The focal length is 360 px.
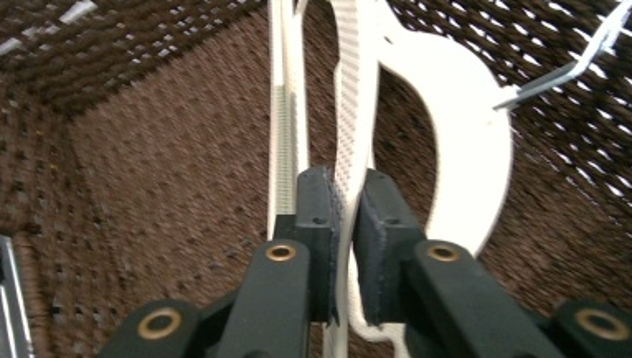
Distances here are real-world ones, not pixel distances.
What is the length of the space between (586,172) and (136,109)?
0.310 metres

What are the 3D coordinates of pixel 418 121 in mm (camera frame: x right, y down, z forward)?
(67, -38, 238)

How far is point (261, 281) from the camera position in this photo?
6.4cm

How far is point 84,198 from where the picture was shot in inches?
9.51

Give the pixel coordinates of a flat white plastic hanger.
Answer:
[350, 103]

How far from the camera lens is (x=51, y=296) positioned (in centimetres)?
16.3

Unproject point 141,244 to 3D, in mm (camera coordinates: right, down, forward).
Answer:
(-115, 43, 231)

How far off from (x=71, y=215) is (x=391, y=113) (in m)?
0.215

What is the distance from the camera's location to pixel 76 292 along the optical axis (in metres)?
0.180

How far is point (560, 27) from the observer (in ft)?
0.547

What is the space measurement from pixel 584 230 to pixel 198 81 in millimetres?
274

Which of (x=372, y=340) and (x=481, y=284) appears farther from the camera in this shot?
(x=372, y=340)

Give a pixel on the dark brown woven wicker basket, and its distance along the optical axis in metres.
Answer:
(159,144), 0.263 metres

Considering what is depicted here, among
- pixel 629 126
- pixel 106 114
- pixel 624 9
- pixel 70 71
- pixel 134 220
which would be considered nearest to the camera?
pixel 624 9

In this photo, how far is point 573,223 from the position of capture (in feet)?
0.644

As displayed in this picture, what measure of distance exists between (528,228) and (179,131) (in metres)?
0.238

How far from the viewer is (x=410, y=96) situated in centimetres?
24.6

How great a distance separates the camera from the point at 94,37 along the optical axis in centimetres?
25.8

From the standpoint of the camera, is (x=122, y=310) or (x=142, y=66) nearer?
(x=122, y=310)
